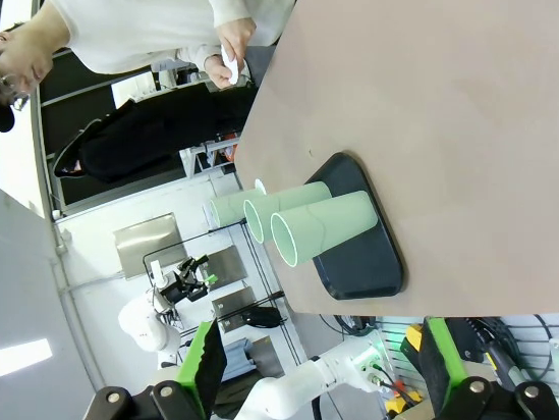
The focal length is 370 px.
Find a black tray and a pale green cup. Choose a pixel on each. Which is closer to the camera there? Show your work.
Black tray: pixel (364, 267), depth: about 69.5 cm
Pale green cup: pixel (306, 230), depth: about 53.1 cm
Depths: 53.1 < 69.5
Closer: pale green cup
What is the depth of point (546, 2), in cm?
23.9
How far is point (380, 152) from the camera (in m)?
0.54
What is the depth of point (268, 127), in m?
0.90
